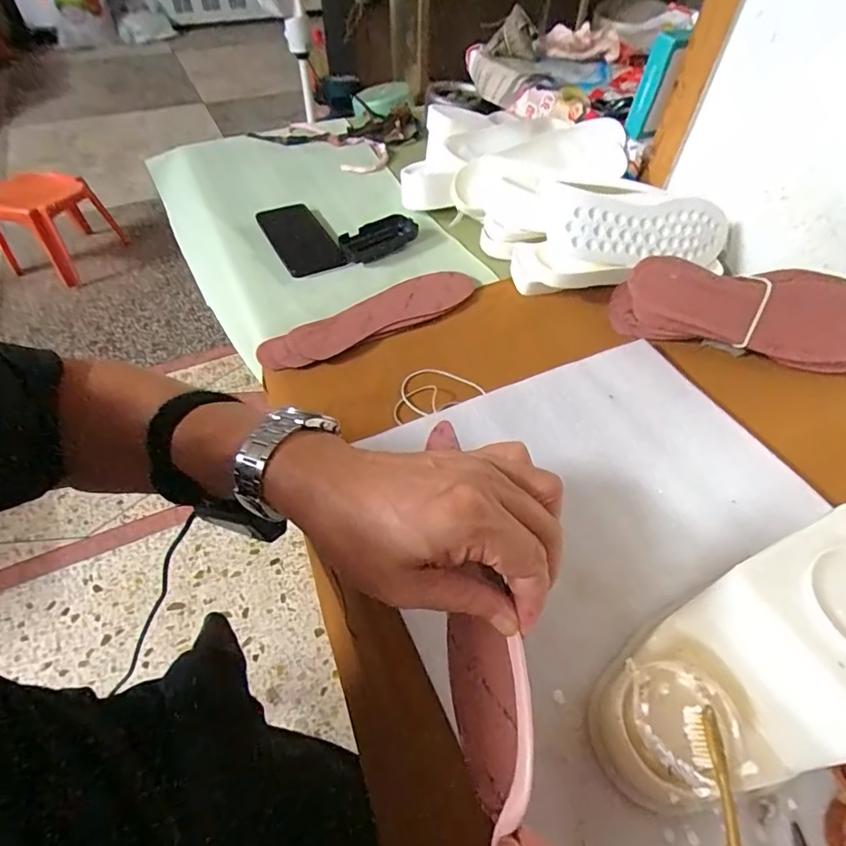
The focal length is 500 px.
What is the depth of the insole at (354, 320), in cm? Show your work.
Edge pixels: (258, 362), (474, 279)
True size ≈ 27.2 cm
Size in the image = sqrt((474 - 258)^2 + (362 - 279)^2) = 231 px
Depth = focal length * true size / size in the image = 500 * 27.2 / 231 = 58.9 cm
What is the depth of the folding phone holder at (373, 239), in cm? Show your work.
Edge pixels: (344, 254), (416, 223)
True size ≈ 10.9 cm
Size in the image = sqrt((416 - 344)^2 + (254 - 223)^2) = 78 px
Depth = focal length * true size / size in the image = 500 * 10.9 / 78 = 69.9 cm
